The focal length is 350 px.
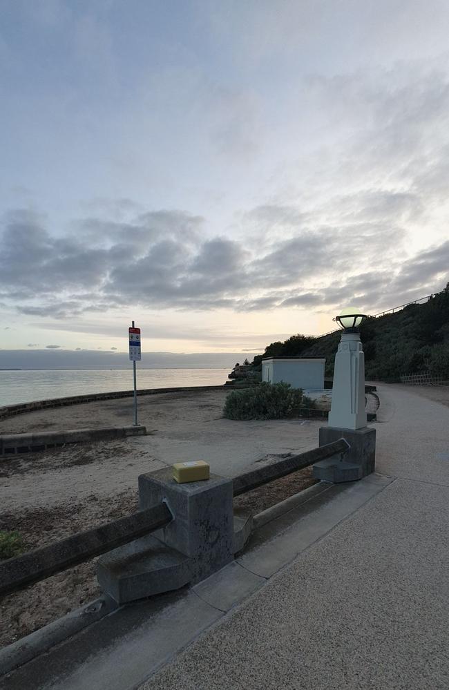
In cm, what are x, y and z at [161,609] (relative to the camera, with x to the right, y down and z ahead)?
(-40, 166, 223)

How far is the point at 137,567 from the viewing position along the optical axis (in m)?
2.34

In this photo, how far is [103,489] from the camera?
528cm

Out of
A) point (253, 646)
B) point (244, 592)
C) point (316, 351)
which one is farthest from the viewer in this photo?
point (316, 351)

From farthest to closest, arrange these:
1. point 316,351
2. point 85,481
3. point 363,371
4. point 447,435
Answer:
point 316,351 > point 447,435 > point 85,481 > point 363,371

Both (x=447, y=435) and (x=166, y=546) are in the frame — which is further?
(x=447, y=435)

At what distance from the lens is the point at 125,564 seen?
2389 millimetres

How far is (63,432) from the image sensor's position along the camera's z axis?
8.60m

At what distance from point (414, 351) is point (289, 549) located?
1176 inches

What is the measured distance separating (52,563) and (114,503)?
9.22 feet

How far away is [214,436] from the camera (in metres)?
9.05

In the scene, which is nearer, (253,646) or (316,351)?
(253,646)

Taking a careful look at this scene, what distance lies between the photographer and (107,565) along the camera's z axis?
7.83 feet

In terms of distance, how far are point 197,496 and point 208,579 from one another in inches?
25.1

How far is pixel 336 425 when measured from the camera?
512cm

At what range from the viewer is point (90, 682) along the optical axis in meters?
1.71

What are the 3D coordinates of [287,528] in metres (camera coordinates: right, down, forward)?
(0.59, 1.72, 3.32)

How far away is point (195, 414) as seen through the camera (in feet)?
44.7

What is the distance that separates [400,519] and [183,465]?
241cm

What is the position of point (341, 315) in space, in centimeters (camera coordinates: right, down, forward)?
(164, -41, 497)

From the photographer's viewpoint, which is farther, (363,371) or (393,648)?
(363,371)

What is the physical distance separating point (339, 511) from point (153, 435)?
6.80 m

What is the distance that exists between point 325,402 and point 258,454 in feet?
29.9
